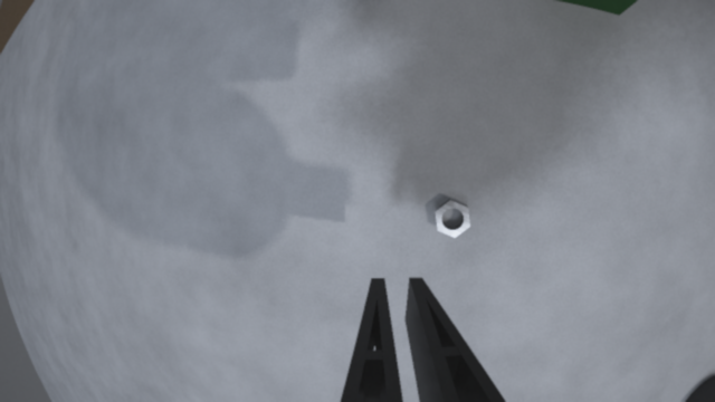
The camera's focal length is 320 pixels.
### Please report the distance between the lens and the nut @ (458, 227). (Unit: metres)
0.121m

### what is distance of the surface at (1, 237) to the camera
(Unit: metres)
0.314m

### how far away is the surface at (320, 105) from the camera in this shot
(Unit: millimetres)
134mm

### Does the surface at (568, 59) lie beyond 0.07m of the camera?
Yes

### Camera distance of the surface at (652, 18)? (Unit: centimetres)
8.6cm

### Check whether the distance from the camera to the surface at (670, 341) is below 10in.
Yes

